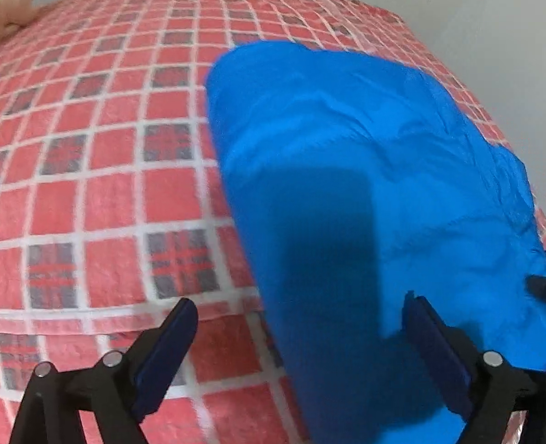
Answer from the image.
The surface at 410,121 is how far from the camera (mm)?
167 mm from the camera.
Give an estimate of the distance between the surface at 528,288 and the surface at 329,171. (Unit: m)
That's roughly 0.160 m.
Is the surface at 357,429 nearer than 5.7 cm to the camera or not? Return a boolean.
false
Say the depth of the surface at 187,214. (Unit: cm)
Close to 18.6 cm.
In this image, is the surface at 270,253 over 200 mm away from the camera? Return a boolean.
false
